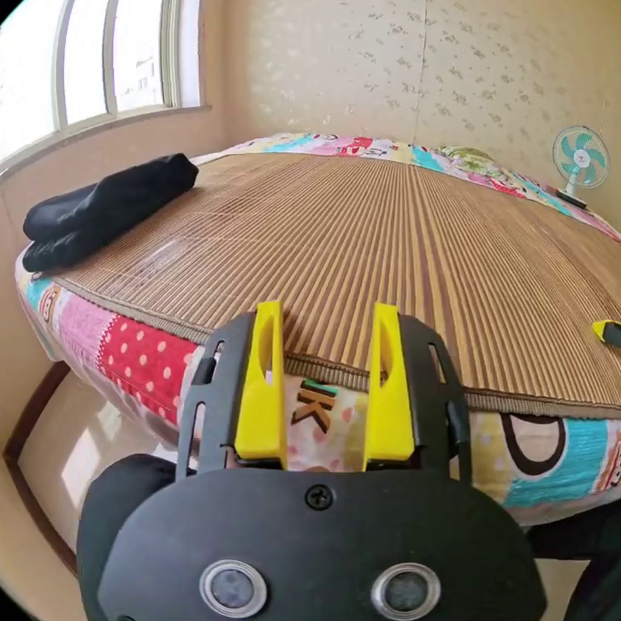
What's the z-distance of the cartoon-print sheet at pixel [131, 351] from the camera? 20.3 cm or so.
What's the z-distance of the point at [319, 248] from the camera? 29.5 cm or so.
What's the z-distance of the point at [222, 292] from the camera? 23.9 cm or so.
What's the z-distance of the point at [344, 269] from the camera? 26.0 cm or so.
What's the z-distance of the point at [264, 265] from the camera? 27.1 cm or so.
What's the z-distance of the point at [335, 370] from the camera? 17.2 cm or so.
